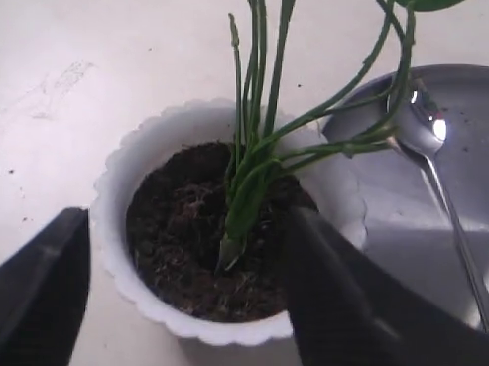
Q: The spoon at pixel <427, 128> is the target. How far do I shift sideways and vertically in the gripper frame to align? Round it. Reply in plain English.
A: In the tool frame, pointing the fingers straight at the spoon at pixel <427, 128> calls for a shift of 17 cm right and 6 cm down.
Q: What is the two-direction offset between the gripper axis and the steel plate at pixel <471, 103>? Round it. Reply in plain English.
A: Aligning the claw with the steel plate at pixel <471, 103> in the end effector's frame takes 21 cm right and 5 cm down.
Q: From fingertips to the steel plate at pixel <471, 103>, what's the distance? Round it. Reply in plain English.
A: Measured from the fingertips, the steel plate at pixel <471, 103> is 32 cm away.
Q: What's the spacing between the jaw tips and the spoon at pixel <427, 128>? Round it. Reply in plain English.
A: The spoon at pixel <427, 128> sits 28 cm from the gripper's fingertips.
